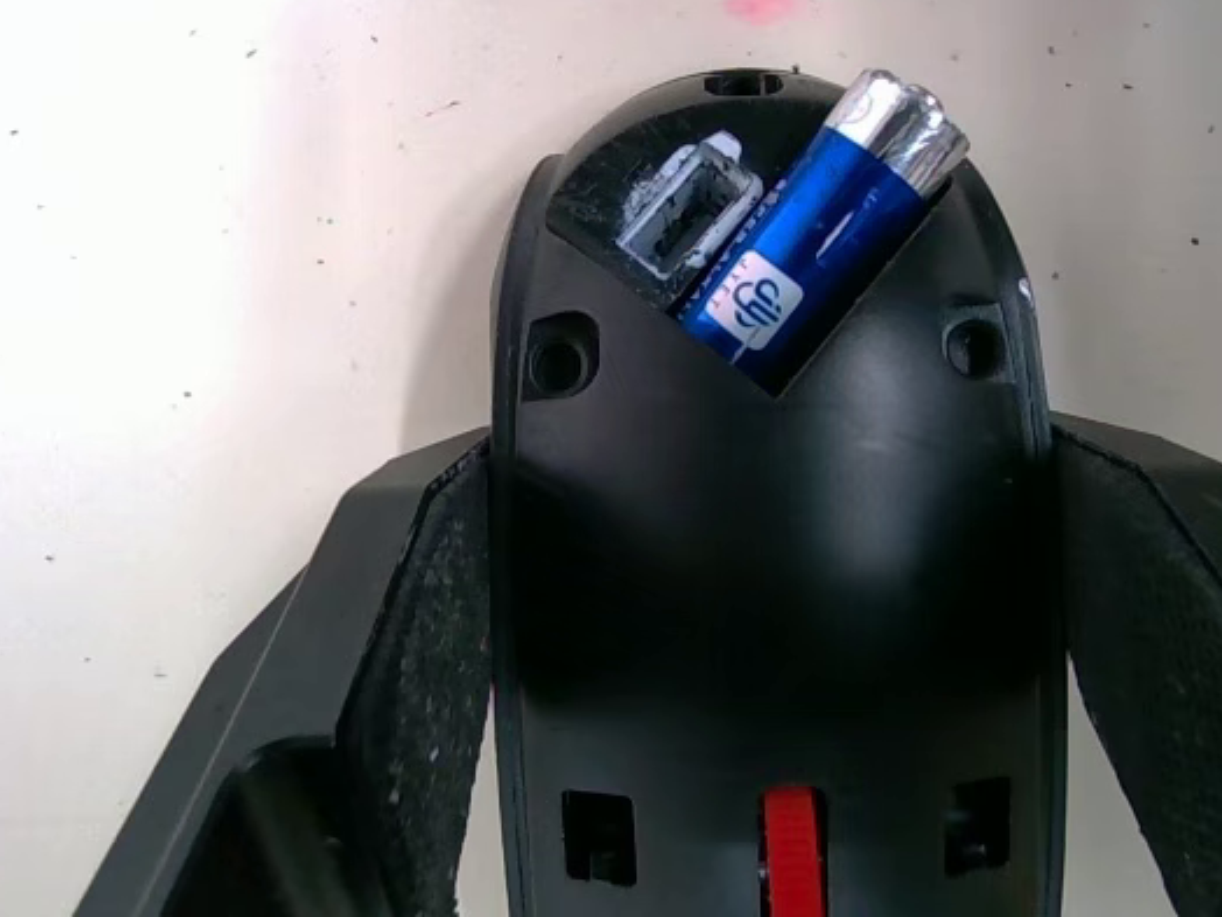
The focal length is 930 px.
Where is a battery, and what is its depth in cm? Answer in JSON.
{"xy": [829, 215], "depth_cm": 8.4}
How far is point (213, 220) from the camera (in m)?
0.118
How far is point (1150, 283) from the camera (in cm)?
11.8
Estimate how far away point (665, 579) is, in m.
0.082
